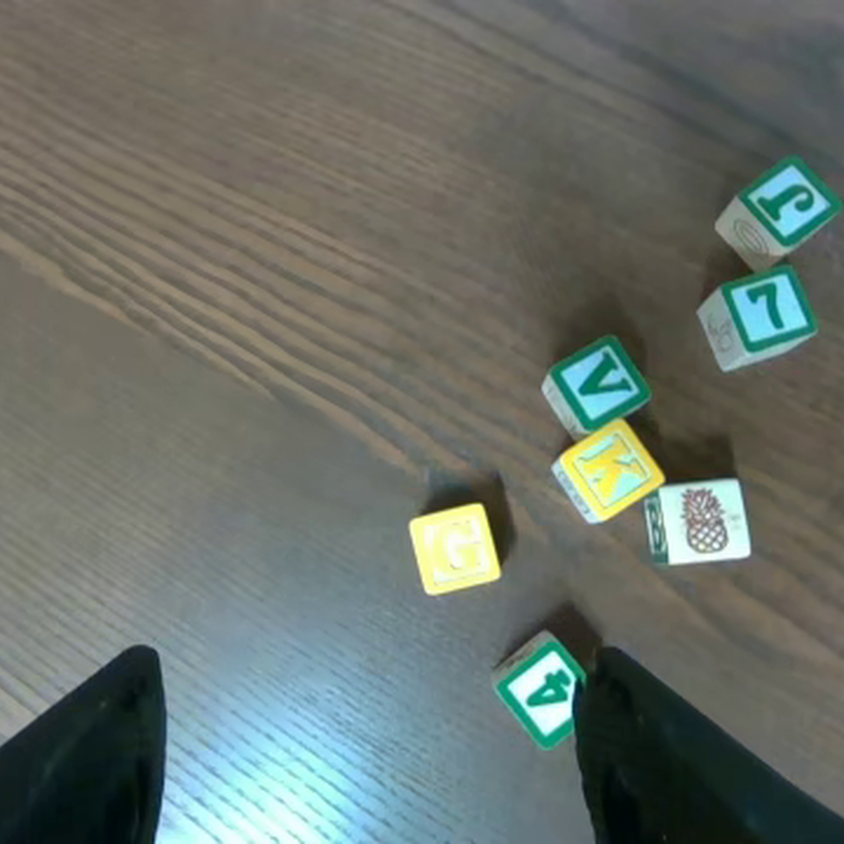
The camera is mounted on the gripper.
<question>Sideways move to line up with the pineapple drawing @ 697,521, please.</question>
<answer>126 millimetres to the right</answer>
<question>Determine the axial distance between the fingertips and the pineapple drawing @ 697,521.</question>
<answer>Roughly 171 millimetres</answer>
